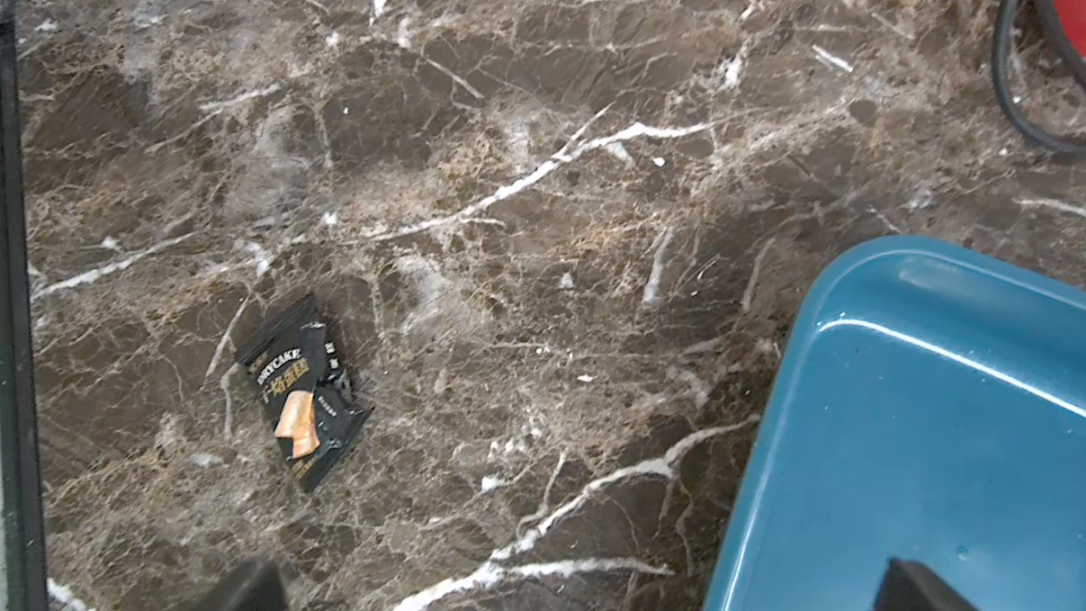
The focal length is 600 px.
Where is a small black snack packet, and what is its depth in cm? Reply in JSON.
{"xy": [292, 361], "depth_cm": 30.2}
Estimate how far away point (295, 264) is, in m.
0.335
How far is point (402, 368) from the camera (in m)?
0.322
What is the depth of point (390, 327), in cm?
32.6
